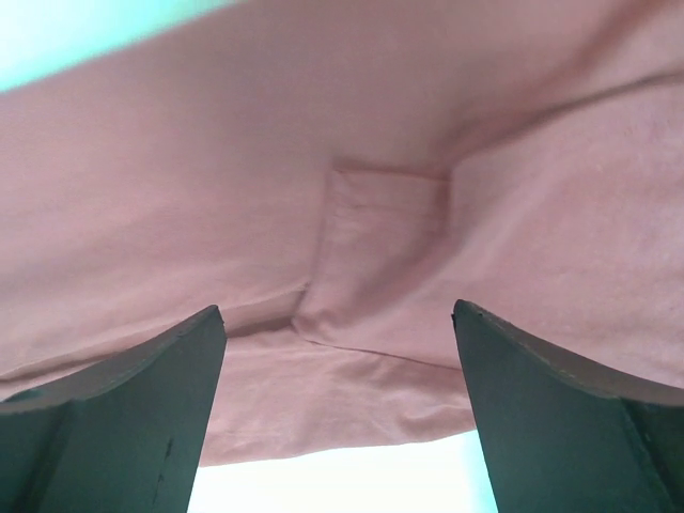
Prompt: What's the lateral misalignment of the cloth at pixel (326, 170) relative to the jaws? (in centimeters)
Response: 0.5 centimetres to the left

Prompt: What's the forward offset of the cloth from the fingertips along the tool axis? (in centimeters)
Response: 6.6 centimetres

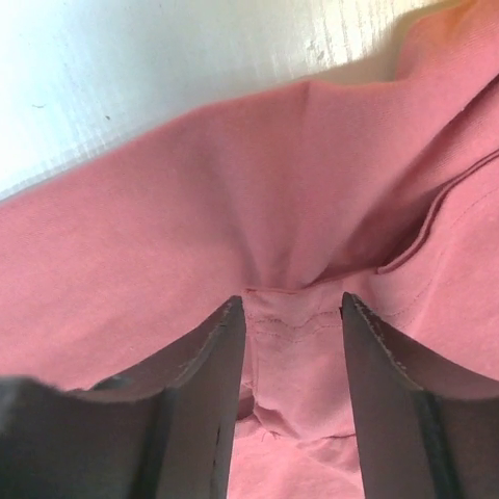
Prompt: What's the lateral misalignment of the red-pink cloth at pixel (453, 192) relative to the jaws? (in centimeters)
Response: 6.3 centimetres to the right

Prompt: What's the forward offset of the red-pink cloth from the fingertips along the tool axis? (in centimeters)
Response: 3.4 centimetres

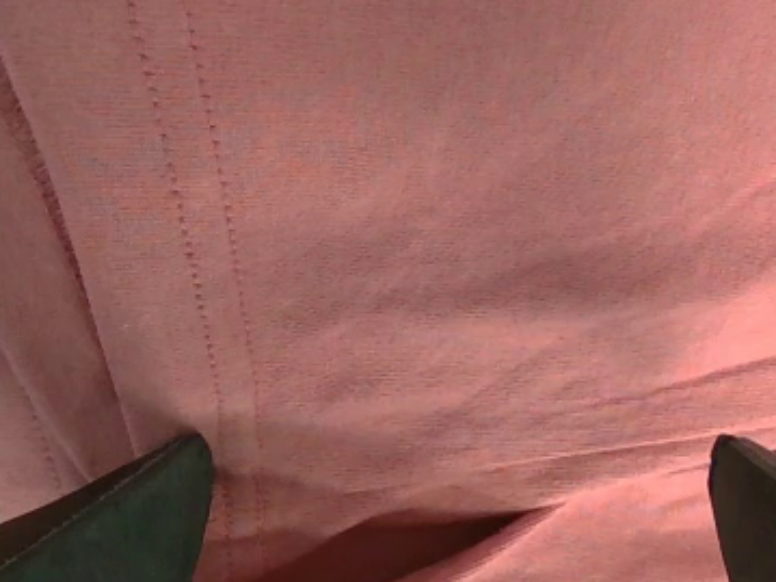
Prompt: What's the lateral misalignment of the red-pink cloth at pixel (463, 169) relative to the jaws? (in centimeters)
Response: 0.3 centimetres to the right

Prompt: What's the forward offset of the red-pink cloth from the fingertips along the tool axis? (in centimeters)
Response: 1.8 centimetres

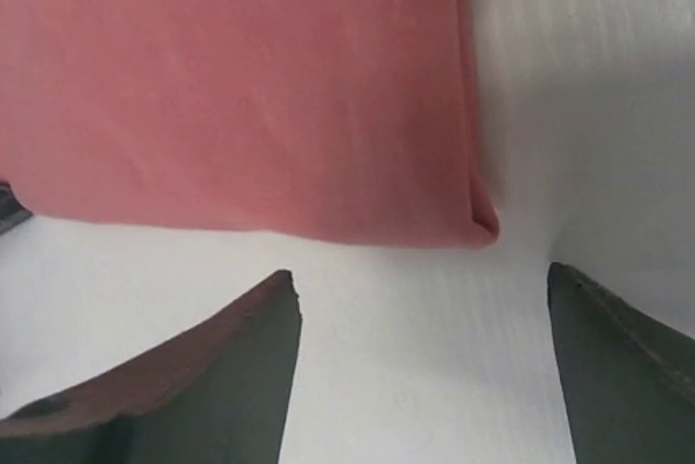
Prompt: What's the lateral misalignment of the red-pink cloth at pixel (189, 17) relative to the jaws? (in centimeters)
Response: 6.9 centimetres to the left

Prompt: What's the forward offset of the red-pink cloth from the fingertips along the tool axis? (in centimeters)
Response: 8.0 centimetres

